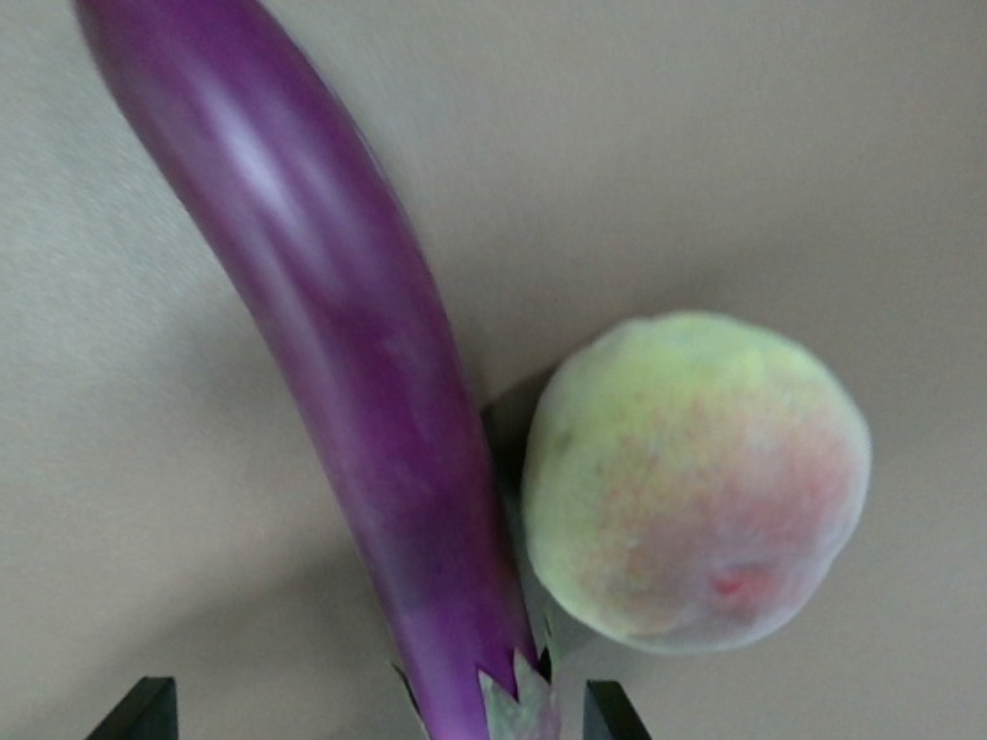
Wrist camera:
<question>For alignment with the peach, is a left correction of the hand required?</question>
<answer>No.</answer>
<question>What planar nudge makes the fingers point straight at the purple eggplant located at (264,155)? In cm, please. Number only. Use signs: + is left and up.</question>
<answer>[2.1, 11.9]</answer>
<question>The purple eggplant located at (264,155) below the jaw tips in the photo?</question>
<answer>No.</answer>
